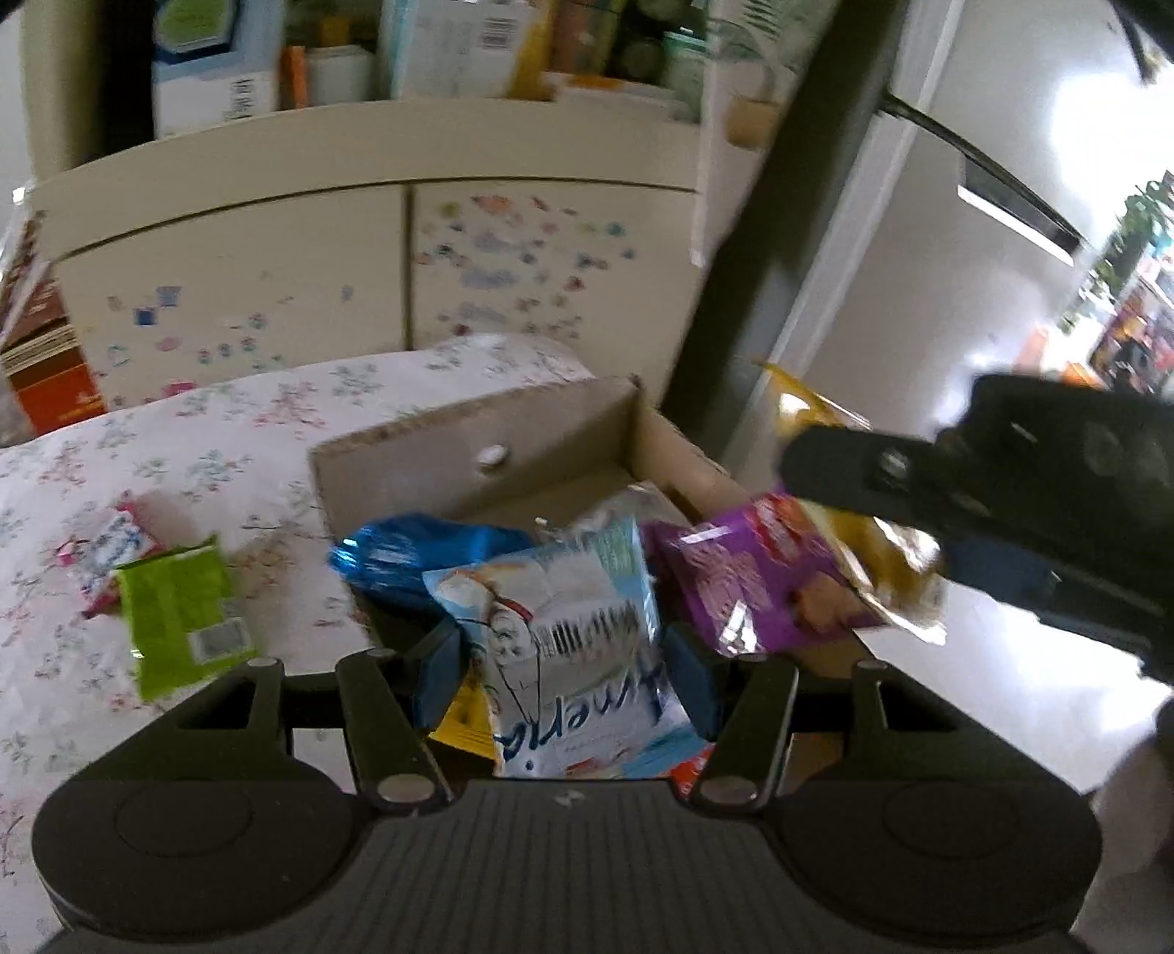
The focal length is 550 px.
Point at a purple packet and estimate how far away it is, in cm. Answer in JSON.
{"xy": [756, 577], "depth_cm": 24.0}
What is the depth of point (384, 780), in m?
0.063
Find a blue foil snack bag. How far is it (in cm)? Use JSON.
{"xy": [560, 624], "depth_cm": 13.8}
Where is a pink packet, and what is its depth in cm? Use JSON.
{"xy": [119, 541], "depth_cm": 24.5}
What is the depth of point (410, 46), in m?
0.228
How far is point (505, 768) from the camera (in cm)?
13.2
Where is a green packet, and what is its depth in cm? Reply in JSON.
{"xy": [185, 621], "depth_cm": 22.4}
